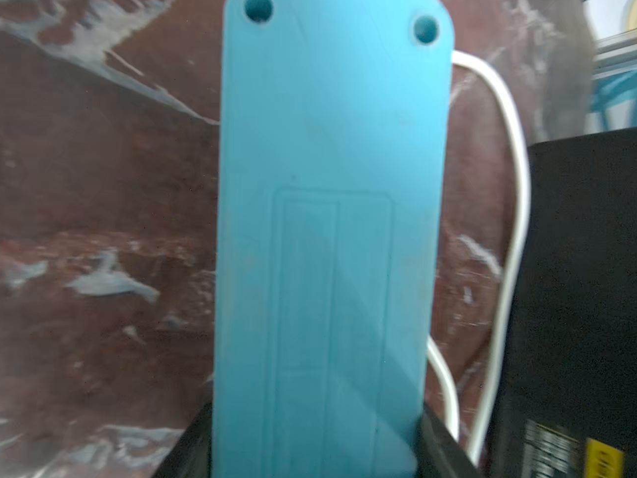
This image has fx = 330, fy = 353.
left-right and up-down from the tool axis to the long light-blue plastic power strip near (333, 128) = right by 4 mm and up by 74 mm
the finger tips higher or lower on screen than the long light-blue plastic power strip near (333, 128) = lower
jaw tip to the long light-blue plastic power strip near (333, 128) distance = 74 mm
